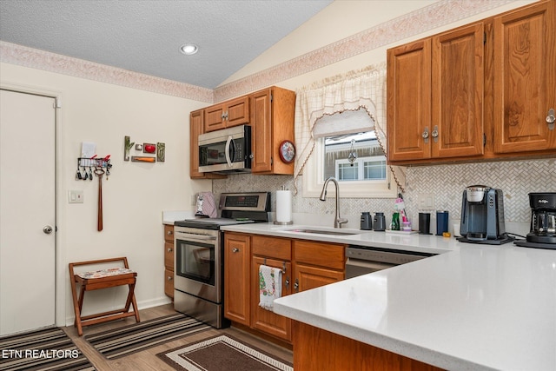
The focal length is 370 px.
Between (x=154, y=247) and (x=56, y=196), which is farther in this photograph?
(x=154, y=247)

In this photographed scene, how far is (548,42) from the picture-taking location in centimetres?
180

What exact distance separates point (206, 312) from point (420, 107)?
96.7 inches

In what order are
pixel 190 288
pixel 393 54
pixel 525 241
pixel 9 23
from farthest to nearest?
pixel 190 288, pixel 9 23, pixel 393 54, pixel 525 241

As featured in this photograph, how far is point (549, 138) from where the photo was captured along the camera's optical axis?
5.90ft

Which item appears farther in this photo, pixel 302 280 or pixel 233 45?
pixel 233 45

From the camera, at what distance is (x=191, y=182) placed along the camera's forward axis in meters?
4.26

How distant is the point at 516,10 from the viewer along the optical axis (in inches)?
75.1

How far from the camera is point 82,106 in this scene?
348 centimetres

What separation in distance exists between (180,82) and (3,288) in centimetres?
256

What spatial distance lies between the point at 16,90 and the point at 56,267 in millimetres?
1550

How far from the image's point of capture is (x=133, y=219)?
3785 millimetres

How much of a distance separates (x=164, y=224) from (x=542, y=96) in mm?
3436

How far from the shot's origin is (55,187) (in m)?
3.32

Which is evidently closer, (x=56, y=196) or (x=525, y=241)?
(x=525, y=241)

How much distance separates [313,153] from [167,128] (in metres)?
1.71

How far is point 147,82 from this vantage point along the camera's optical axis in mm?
3912

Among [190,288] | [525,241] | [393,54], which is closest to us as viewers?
[525,241]

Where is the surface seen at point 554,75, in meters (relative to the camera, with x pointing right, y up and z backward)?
(1.33, 0.53, -1.79)

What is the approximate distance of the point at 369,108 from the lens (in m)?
2.84

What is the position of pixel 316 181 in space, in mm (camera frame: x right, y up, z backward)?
(350, 39, -3365)

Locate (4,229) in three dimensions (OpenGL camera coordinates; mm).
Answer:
(-2250, -365, -3062)

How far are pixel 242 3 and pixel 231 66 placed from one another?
104cm
